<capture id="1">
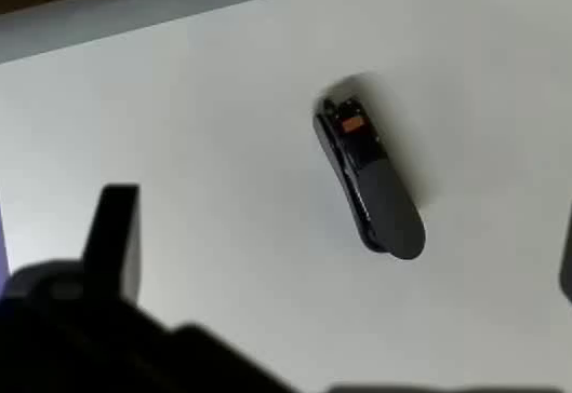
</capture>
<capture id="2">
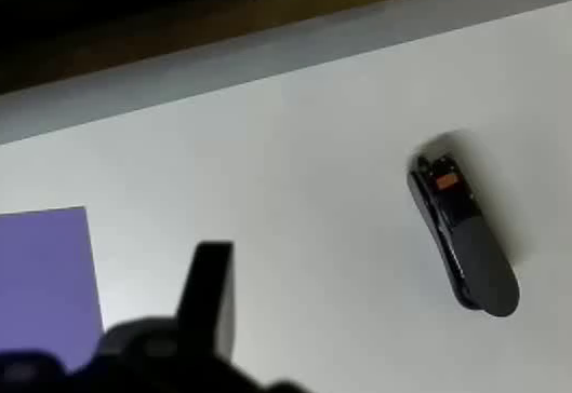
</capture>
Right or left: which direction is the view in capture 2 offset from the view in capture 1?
left
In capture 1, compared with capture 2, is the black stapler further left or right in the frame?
left
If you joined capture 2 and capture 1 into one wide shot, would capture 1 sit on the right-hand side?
yes
